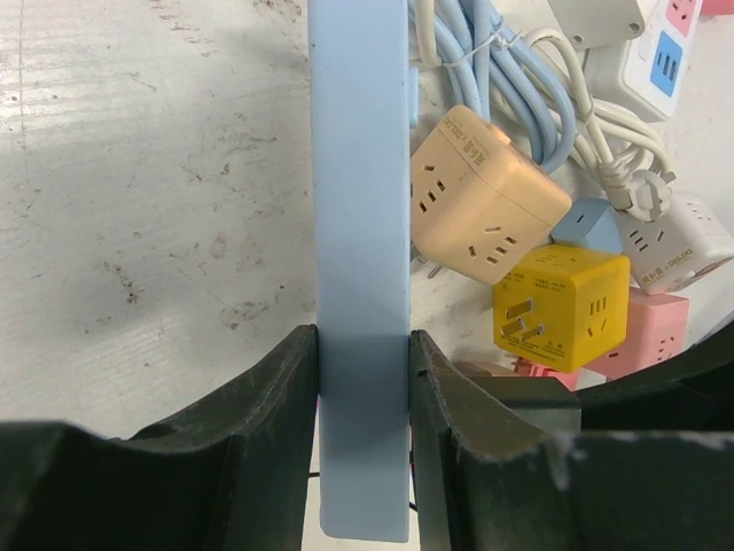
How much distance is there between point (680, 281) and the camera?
1.128 feet

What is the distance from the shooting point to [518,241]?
0.749ft

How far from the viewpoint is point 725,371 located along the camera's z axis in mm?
164

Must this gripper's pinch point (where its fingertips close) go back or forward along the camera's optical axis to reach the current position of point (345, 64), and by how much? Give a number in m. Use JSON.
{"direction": "back", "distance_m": 0.020}

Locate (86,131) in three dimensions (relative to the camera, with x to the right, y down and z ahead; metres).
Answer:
(-0.100, -0.051, 0.180)

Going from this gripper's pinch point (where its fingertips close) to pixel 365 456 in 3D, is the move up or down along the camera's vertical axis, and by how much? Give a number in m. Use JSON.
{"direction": "down", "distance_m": 0.033}

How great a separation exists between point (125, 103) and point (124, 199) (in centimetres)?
3.5

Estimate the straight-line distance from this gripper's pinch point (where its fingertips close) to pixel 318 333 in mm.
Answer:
18

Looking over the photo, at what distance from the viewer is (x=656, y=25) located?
31.2 centimetres

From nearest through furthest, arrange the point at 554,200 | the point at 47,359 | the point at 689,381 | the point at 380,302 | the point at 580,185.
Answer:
the point at 380,302
the point at 689,381
the point at 47,359
the point at 554,200
the point at 580,185

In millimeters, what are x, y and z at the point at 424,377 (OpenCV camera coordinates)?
(12, 21, 103)

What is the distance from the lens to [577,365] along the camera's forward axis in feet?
0.929

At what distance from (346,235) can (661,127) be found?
37.4cm

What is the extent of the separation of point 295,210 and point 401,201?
4.21 inches

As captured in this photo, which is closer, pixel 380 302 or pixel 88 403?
pixel 380 302

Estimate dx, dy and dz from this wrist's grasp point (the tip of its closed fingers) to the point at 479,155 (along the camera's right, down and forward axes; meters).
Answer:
(0.048, -0.069, 0.056)

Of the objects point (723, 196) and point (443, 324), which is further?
point (723, 196)

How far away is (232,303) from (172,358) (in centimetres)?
3.4

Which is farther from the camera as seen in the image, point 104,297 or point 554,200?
point 554,200

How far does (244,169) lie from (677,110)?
0.379m

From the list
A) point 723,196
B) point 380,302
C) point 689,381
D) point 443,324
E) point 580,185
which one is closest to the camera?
point 380,302

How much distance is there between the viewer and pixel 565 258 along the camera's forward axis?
296 millimetres

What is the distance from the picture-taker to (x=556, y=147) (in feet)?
0.888

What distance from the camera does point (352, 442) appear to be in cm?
14.1

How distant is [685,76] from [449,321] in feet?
1.011

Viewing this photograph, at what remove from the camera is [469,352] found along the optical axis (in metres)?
0.317

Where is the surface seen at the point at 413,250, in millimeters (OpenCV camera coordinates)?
(25, -13, 268)
